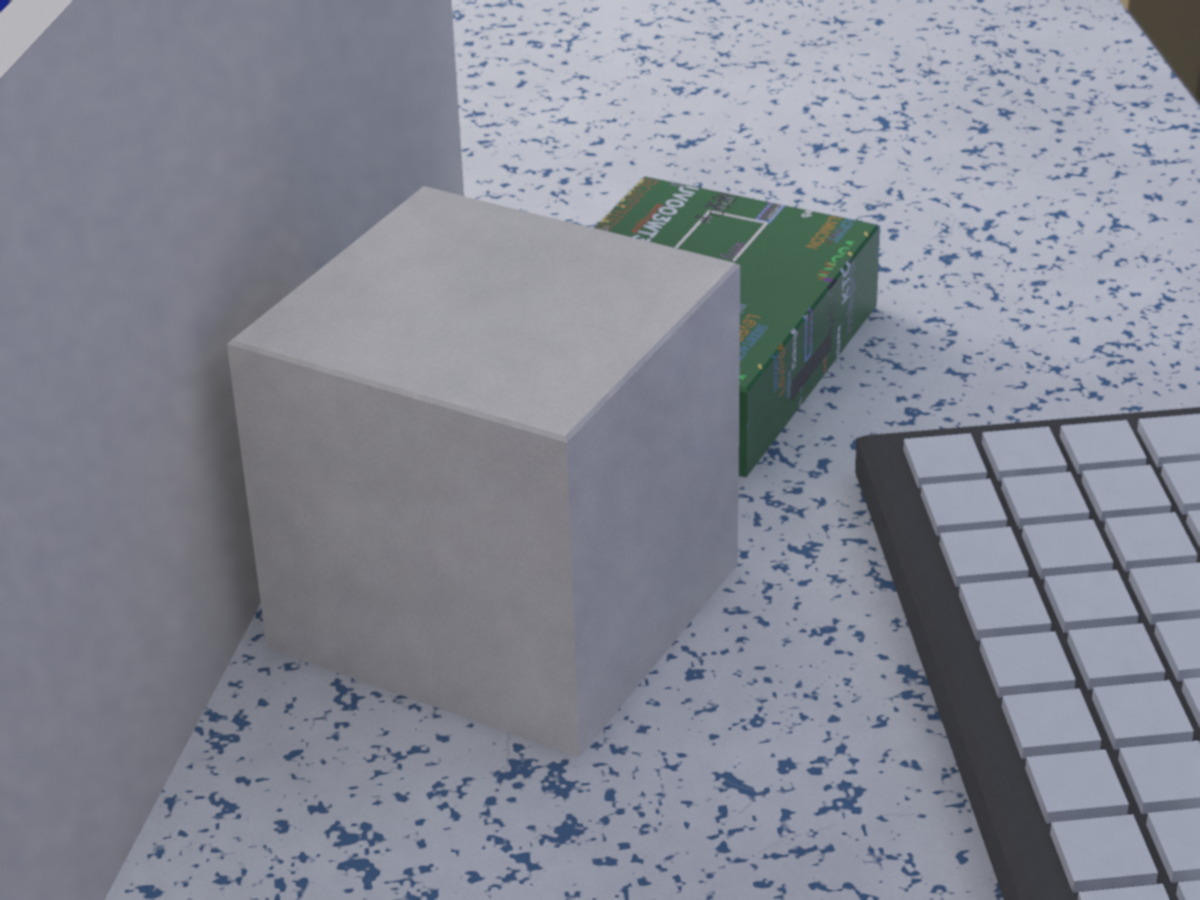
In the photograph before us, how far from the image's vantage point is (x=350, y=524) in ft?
1.679

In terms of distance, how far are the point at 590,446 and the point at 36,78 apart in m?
0.129

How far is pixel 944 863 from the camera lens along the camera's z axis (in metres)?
0.487

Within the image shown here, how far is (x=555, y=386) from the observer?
1.588 feet

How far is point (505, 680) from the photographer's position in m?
0.513

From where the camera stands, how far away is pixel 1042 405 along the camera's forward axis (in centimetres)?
62.1

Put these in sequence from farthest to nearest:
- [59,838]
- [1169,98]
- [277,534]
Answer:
[1169,98], [277,534], [59,838]

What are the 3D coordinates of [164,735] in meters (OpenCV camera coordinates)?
(-0.090, 0.059, 0.508)

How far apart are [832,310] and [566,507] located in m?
0.170

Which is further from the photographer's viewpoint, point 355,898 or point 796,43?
point 796,43

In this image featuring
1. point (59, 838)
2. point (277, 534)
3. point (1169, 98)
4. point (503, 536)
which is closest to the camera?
point (59, 838)

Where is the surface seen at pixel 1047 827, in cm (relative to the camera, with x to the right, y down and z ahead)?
(8.7, 7.3, 47.4)

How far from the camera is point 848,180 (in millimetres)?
723

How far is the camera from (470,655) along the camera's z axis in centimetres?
51.5

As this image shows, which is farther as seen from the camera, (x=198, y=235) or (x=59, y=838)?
(x=198, y=235)

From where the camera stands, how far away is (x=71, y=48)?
0.429 meters

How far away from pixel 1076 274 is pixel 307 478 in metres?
0.258

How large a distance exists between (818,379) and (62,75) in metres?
0.257

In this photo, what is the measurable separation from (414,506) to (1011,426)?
16.4 centimetres

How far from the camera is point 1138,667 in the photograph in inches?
20.02

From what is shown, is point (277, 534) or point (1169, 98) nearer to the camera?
point (277, 534)

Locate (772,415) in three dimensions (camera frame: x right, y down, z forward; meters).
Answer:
(0.043, -0.009, 0.604)

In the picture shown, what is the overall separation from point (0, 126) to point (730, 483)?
0.204 m
